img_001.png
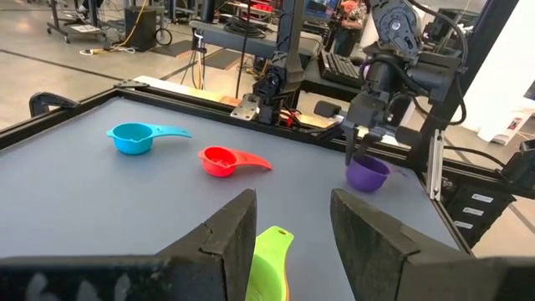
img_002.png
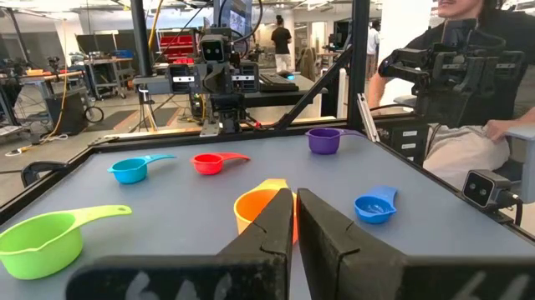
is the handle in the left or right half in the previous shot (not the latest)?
Left
